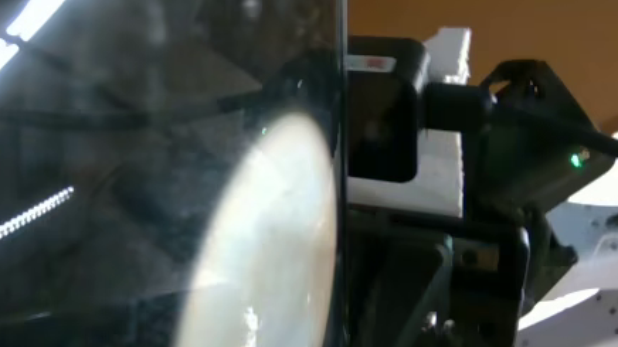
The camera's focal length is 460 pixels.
Please tell me the depth of pixel (381, 104) as seen from the camera.
A. 57.8 cm
B. 7.1 cm
C. 14.3 cm
D. 28.8 cm
C.
What's the camera depth reading for pixel (492, 298)?
A. 17.0 cm
B. 32.9 cm
C. 8.7 cm
A.
What's the camera's distance to pixel (484, 326)?
A. 4.2 cm
B. 17.2 cm
C. 8.5 cm
B.
How far does the camera sit from pixel (454, 97)?
A. 14.1 cm
B. 8.9 cm
A.
For the log: distance between pixel (472, 258) and pixel (454, 97)?
A. 6.3 cm
B. 3.3 cm
A.
Find the depth of pixel (472, 258).
A. 16.6 cm
B. 30.3 cm
A.
